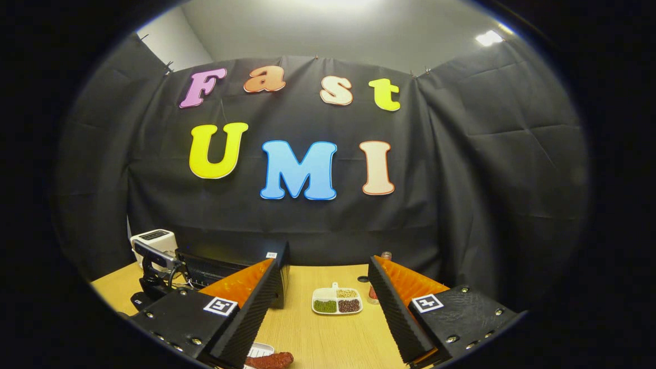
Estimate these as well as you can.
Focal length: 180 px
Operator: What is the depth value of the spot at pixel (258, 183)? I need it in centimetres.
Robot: 73.9
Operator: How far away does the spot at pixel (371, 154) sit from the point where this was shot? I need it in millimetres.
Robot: 820
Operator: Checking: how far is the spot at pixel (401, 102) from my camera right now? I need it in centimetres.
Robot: 91.2
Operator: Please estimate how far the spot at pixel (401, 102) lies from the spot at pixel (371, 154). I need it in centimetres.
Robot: 48.1
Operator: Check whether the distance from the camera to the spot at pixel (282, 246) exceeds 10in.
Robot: Yes.
